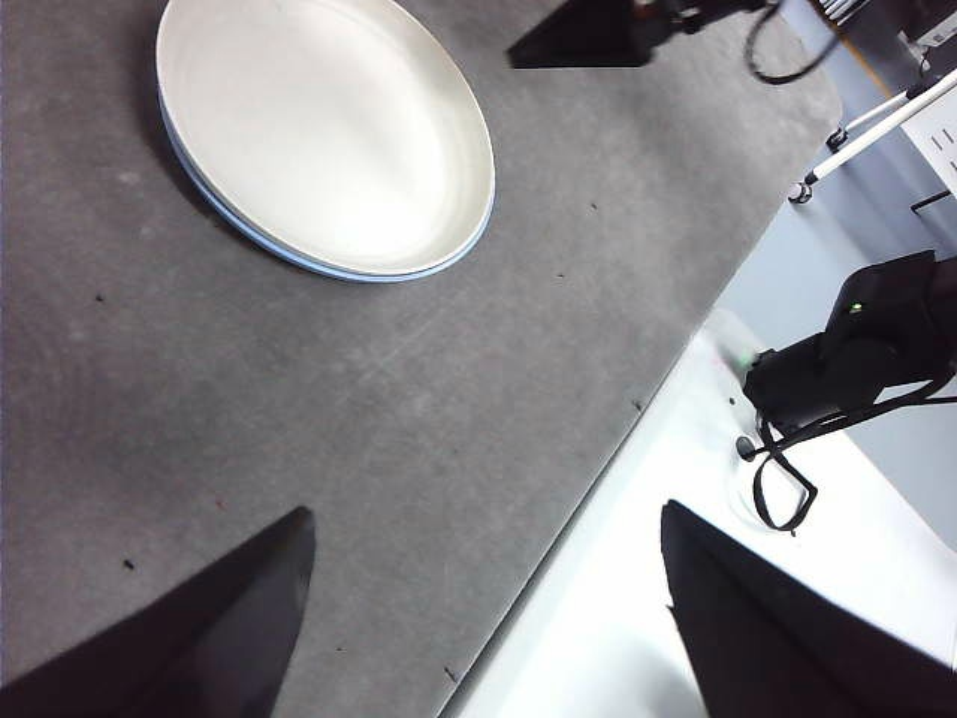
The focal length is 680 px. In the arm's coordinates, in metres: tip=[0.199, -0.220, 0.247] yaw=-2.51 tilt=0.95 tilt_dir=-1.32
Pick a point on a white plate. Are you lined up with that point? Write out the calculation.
White plate: at (331, 126)
Going straight down, the gripper lands at: (260, 646)
Error right in the image ≈ -0.006 m, after correcting for the viewing angle (in raw pixels, the point is right of the landing spot)
Error up in the image ≈ 0.293 m
Image right, in the arm's axes = (cos(yaw), sin(yaw)) = (cos(-2.51), sin(-2.51)) = (-0.807, -0.590)
Image up, in the arm's axes = (-sin(yaw), cos(yaw)) = (0.590, -0.807)
Move = error right × image right + error up × image up = -0.006 × (-0.807, -0.590) + 0.293 × (0.590, -0.807) = (0.178, -0.233) m
New position = tip + move = (0.199, -0.220) + (0.178, -0.233) = (0.377, -0.453) m
Length of the move = √(0.178² + (-0.233)²) = 0.293 m
Lined up (within 0.02 m)? 0.293 ≥ 0.02, so no
